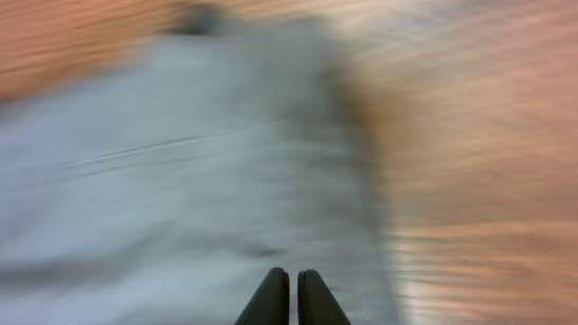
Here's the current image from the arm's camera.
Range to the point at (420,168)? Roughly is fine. 7 in.
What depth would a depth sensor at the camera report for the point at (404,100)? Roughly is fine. 7 in.
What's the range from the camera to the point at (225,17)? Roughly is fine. 7 in.
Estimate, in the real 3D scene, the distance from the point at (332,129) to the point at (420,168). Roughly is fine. 2 in.
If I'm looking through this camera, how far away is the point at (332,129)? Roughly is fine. 7 in.
